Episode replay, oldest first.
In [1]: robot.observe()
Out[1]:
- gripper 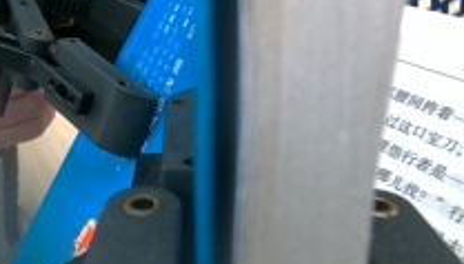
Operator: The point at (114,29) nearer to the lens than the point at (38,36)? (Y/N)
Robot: N
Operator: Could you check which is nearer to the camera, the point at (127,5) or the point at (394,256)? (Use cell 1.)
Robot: the point at (394,256)
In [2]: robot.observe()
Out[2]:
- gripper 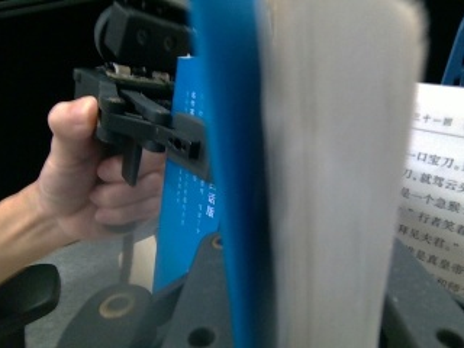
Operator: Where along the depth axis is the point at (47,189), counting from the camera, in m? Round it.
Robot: 0.20 m
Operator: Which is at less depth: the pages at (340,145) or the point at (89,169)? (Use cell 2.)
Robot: the pages at (340,145)
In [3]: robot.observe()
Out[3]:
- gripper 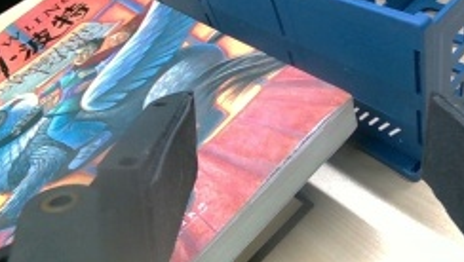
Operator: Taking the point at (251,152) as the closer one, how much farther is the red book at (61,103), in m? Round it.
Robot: 0.07 m
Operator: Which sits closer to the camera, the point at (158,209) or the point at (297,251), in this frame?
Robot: the point at (158,209)
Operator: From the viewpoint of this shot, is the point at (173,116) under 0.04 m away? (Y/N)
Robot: N
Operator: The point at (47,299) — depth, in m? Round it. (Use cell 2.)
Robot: 0.39 m
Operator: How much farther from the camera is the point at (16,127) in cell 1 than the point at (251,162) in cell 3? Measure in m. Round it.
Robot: 0.09 m
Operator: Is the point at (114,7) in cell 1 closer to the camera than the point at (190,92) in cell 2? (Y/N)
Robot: N
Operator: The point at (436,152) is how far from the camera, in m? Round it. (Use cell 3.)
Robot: 0.09 m
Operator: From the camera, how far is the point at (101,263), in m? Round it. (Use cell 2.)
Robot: 1.59 m
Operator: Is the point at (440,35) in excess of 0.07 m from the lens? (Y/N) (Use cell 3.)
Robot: Y
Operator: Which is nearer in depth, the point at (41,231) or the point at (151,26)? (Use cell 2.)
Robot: the point at (151,26)
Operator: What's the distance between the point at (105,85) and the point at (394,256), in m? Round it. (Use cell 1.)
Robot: 0.10 m
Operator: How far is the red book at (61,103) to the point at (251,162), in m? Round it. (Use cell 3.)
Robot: 0.12 m
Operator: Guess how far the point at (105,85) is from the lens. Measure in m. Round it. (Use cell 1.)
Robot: 0.15 m
